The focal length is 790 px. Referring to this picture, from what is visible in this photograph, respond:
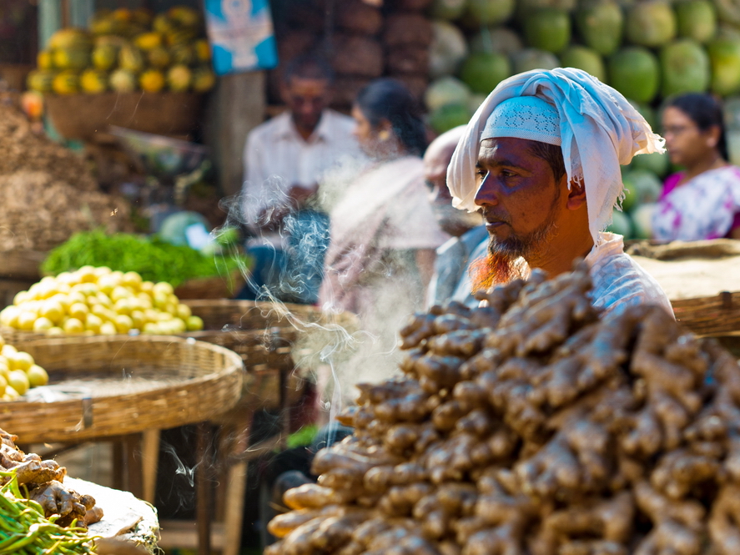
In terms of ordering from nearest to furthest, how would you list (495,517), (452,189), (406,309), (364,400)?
(495,517), (364,400), (452,189), (406,309)

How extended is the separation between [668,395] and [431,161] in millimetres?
2436

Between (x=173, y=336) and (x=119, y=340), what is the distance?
0.76 ft

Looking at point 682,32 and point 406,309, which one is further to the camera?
point 682,32

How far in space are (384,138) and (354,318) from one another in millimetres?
951

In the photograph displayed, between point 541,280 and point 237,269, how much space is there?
3.74m

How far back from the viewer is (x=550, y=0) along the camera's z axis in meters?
5.66

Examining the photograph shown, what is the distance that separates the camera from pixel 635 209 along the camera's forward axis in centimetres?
532

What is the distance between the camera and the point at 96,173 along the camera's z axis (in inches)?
228

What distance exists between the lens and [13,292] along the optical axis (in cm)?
485

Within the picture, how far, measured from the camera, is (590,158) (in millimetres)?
1952

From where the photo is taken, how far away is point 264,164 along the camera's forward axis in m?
5.34

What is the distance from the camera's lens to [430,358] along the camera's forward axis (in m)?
1.04

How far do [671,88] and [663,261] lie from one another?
2.71 m

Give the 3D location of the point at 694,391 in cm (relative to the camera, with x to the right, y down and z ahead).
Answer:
(36, 13, 87)

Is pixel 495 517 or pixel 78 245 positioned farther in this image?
pixel 78 245

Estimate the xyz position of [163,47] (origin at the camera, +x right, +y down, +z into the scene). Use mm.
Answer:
(-1439, -1602, 5518)

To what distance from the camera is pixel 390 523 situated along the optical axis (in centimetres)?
98

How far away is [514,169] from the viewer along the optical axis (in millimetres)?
2026

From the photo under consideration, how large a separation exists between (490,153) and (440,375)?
1.15 m

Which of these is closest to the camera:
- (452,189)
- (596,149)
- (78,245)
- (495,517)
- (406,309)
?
(495,517)

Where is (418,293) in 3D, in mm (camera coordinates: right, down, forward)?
(231, 76, 3742)
